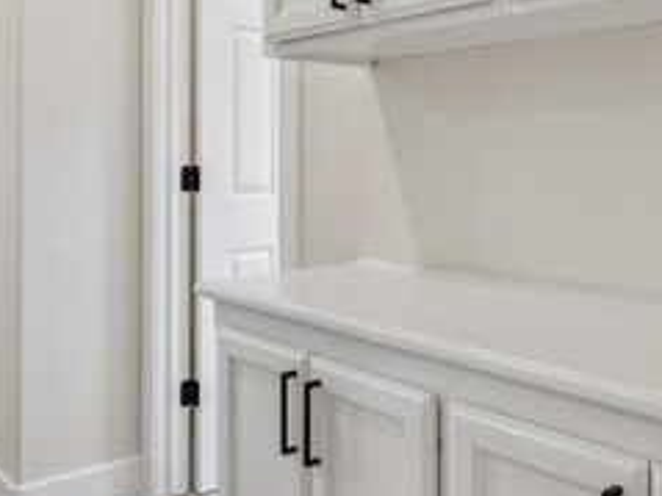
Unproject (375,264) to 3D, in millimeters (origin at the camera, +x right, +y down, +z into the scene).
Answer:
(102, 33, 2015)

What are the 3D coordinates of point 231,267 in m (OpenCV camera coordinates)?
(-0.35, 0.06, 3.10)

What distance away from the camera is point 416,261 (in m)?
1.94

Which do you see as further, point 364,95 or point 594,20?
point 364,95

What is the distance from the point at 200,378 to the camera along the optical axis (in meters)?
3.10

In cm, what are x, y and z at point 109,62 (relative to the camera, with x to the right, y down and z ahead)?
(-76, -64, 291)

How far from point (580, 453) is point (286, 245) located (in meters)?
1.32

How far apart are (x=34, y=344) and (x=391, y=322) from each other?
1.81 m

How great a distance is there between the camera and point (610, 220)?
153 cm

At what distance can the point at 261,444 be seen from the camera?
165 centimetres

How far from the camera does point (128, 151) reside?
299 cm

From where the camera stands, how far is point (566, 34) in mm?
1544

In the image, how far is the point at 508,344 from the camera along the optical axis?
124 centimetres

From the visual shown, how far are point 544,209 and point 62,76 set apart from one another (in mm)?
1806

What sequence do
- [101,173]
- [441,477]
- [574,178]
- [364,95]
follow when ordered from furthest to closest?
[101,173], [364,95], [574,178], [441,477]

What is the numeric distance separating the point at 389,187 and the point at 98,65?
138 cm

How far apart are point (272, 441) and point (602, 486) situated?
27.7 inches

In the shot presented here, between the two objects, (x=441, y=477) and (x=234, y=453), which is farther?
(x=234, y=453)

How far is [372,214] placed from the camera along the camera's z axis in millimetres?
2048

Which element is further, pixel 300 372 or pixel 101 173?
pixel 101 173

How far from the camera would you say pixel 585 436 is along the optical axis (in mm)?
1081

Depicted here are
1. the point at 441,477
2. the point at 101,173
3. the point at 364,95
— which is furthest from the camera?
the point at 101,173

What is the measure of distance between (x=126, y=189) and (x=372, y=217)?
1.26 m
